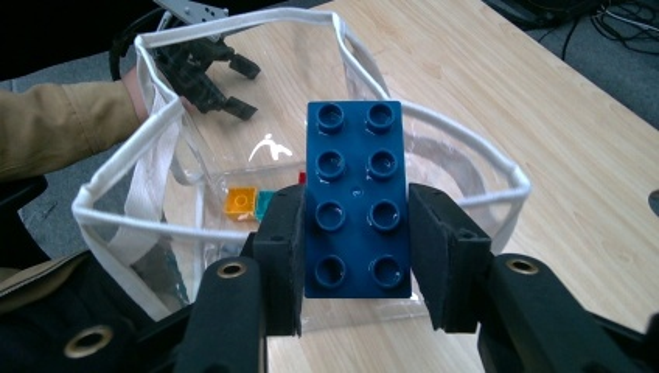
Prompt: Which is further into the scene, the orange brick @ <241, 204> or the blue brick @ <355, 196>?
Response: the orange brick

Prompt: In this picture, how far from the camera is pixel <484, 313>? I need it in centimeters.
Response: 7.2cm

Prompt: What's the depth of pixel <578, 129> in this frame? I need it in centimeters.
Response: 43.8cm

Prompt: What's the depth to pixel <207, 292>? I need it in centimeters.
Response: 6.2cm

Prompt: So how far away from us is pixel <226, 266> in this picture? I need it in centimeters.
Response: 7.1cm

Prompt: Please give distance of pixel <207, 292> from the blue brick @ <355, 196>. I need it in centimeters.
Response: 6.6cm

